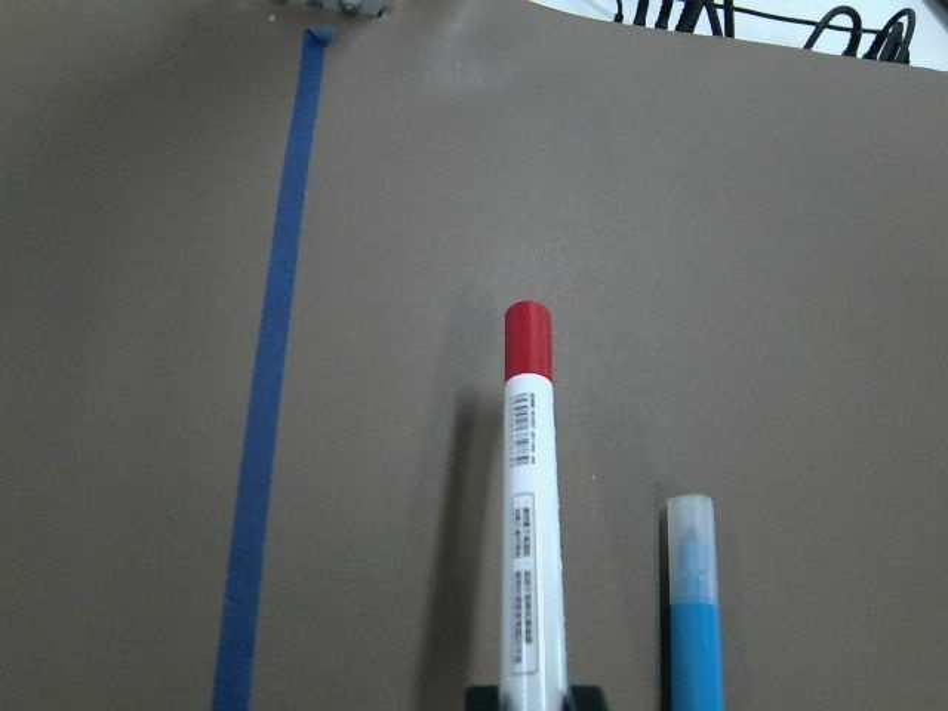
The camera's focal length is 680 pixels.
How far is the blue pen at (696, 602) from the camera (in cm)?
21.2
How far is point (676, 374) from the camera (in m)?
0.268
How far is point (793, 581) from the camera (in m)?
0.236
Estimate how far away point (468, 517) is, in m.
0.227
